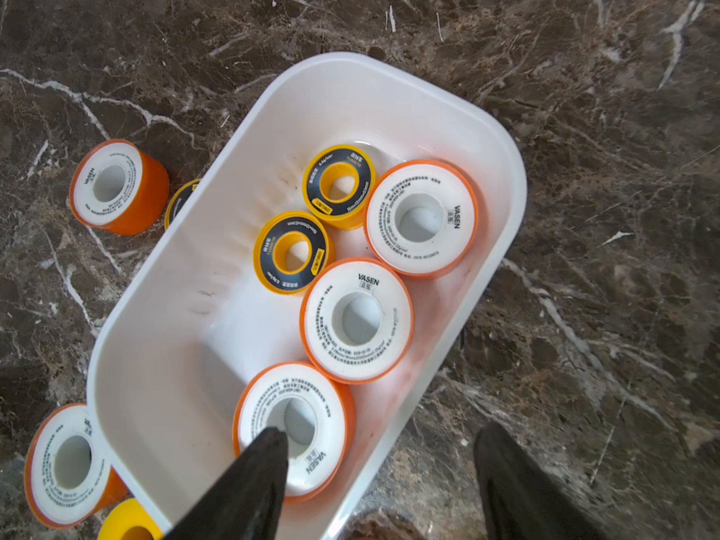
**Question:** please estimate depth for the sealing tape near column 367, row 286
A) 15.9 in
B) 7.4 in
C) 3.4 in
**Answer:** B)

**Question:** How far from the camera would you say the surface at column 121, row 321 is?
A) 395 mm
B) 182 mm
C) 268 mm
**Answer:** B)

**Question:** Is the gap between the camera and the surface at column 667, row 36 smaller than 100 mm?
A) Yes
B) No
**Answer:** B)

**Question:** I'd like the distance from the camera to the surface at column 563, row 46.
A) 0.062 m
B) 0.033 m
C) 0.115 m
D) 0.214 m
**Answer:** D)

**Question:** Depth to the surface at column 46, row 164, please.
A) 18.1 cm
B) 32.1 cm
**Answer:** B)

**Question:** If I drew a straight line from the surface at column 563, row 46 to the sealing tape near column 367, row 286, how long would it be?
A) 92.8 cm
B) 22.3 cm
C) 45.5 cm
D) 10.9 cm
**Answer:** B)

